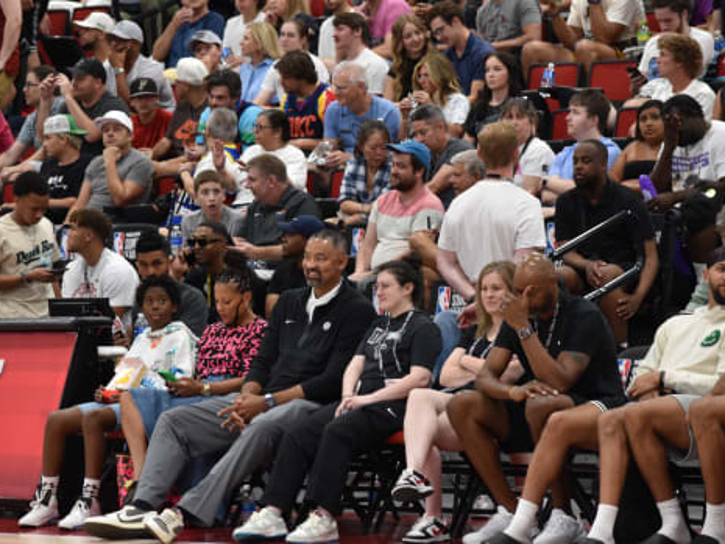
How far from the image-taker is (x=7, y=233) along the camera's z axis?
17.3 metres

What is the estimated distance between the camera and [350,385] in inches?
498

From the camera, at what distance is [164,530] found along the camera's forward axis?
11860 mm

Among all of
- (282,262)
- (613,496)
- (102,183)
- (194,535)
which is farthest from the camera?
(102,183)

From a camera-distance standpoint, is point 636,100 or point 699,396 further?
point 636,100

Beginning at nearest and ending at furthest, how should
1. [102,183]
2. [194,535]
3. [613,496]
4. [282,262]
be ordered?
[613,496] → [194,535] → [282,262] → [102,183]

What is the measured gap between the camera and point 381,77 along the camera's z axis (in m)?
21.3

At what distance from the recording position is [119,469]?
1329 centimetres

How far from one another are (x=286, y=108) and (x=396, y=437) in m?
8.77

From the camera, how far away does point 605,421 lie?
35.2 feet

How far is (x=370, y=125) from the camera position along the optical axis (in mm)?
17229

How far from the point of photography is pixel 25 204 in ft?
56.7

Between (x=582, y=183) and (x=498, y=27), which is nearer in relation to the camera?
(x=582, y=183)

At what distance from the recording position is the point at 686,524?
10.8 m

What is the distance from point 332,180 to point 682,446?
8.76 meters

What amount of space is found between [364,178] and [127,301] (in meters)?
2.36

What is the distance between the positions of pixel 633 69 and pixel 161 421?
7355 mm

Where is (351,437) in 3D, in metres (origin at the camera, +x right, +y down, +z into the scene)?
(-0.05, 0.80, 12.04)

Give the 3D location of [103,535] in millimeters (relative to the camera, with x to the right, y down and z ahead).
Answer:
(-1268, 1292, 12170)

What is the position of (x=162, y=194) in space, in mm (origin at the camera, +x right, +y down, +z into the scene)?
(-1613, -630, 20072)

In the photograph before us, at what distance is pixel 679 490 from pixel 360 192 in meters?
6.85

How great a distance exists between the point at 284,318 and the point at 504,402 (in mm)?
2177

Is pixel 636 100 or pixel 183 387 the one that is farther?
pixel 636 100
